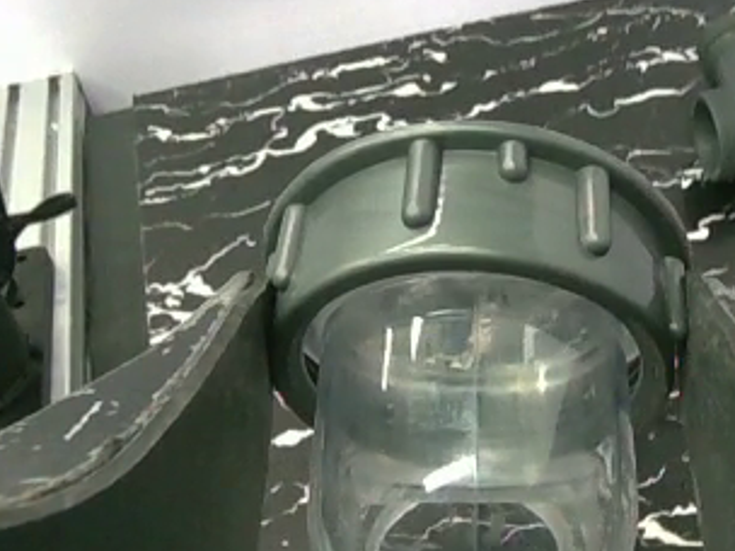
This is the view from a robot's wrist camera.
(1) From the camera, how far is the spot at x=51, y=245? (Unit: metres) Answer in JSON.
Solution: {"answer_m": 0.615}
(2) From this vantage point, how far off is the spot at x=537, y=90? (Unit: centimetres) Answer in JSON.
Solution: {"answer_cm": 67.1}
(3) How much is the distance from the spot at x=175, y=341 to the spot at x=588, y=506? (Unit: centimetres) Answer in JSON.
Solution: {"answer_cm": 6.0}
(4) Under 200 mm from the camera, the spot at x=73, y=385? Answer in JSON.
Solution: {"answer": false}
